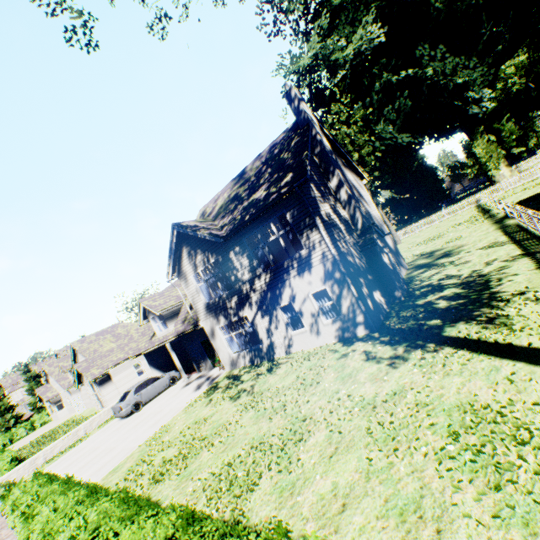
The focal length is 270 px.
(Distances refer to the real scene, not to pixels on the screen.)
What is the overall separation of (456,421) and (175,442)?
9.93 meters

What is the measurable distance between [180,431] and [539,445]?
11560mm

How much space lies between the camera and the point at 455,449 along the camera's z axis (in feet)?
15.0

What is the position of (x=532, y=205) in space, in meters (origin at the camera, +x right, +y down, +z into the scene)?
(17.72, -4.35, 18.20)

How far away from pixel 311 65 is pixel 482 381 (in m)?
35.5

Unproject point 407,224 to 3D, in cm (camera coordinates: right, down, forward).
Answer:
(3236, -1059, 6334)

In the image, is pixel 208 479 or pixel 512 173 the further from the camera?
pixel 512 173

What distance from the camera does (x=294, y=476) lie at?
5.82 meters

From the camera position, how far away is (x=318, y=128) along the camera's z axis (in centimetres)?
1443

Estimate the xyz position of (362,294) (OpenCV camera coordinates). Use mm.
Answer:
(3898, 1050, 11391)

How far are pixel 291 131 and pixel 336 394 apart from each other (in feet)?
44.8

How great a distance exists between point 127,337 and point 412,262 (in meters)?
30.8

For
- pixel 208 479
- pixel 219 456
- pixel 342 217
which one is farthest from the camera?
pixel 342 217

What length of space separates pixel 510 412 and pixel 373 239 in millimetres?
9213

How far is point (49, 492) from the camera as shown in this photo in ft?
22.9

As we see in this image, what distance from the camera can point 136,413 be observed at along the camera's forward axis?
18422mm

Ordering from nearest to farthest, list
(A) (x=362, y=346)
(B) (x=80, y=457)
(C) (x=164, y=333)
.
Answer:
(A) (x=362, y=346)
(B) (x=80, y=457)
(C) (x=164, y=333)

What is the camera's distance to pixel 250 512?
5488 millimetres

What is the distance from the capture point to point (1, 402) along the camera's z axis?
50.4 m

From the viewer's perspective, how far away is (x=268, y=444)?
7.35 m

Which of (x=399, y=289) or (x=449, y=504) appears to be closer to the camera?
(x=449, y=504)

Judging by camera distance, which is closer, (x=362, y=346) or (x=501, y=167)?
(x=362, y=346)

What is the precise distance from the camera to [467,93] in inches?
1101
